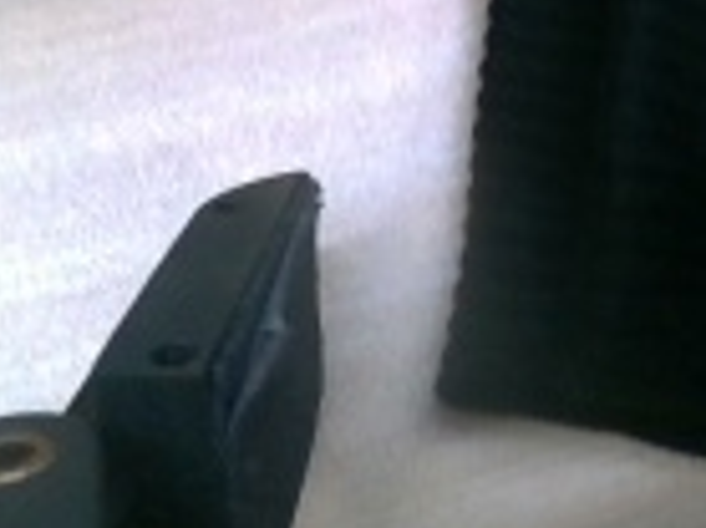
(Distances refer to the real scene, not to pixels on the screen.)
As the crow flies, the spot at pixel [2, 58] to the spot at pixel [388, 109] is 4.2 centimeters.
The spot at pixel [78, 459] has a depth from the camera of 6.9 centimeters.
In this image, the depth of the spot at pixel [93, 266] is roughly 12.0 centimeters.
